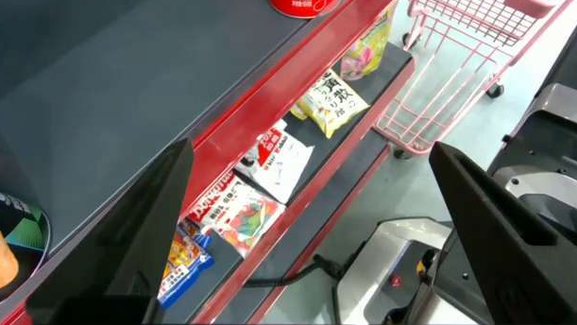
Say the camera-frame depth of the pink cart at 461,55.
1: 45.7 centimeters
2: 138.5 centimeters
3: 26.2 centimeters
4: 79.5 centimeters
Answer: 2
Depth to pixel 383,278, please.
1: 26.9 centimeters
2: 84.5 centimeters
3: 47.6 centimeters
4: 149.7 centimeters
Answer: 2
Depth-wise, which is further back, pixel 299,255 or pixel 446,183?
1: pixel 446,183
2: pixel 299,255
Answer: 2
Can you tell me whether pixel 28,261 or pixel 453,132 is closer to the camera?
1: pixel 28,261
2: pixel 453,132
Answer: 1
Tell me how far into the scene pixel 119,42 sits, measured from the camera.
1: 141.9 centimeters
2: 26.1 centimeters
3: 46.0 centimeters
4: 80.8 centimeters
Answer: 2
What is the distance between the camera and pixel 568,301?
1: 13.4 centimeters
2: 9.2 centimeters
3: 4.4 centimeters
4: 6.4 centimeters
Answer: 4
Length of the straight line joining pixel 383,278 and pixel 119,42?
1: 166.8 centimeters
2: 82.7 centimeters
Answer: 2
